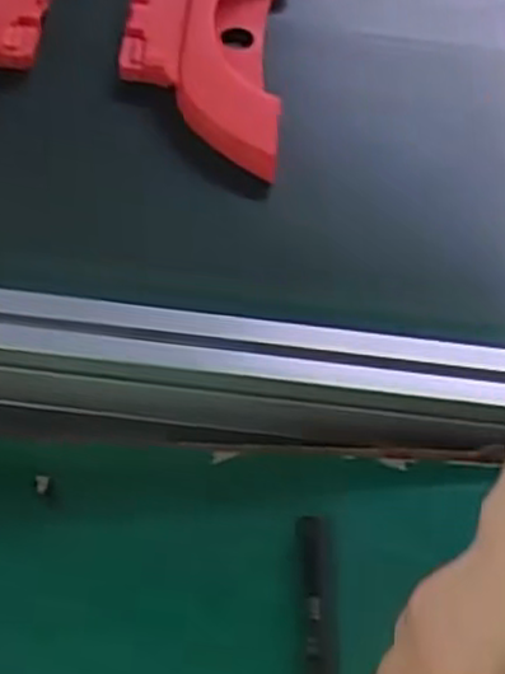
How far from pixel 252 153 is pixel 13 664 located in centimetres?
34.5

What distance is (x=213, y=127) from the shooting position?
62.8cm

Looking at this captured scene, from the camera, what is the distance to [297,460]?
1.777 ft

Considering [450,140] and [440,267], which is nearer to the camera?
[440,267]

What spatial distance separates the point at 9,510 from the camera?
1.721 ft

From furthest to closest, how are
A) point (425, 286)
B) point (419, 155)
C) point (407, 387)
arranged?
point (419, 155) > point (425, 286) > point (407, 387)

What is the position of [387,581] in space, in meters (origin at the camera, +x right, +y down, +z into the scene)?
(0.073, 0.132, 0.487)

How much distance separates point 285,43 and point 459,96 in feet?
0.449

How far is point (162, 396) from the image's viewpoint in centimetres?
55.5

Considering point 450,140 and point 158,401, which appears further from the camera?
point 450,140

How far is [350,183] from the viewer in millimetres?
653

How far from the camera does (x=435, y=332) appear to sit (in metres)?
0.555

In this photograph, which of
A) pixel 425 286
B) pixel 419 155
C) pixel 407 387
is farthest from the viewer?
pixel 419 155

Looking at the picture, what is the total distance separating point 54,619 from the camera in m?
0.479

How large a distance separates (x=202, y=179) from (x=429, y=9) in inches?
10.02

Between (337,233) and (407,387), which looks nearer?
(407,387)

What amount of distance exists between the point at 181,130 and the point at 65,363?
19.1 cm

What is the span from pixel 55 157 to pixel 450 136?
0.950ft

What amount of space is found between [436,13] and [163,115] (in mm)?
243

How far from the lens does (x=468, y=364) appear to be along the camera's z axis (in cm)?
54.7

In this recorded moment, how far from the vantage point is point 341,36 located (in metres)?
0.717

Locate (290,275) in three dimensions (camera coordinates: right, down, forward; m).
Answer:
(0.024, -0.038, 0.581)

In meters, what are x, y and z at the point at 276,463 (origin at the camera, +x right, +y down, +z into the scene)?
(0.014, 0.075, 0.541)
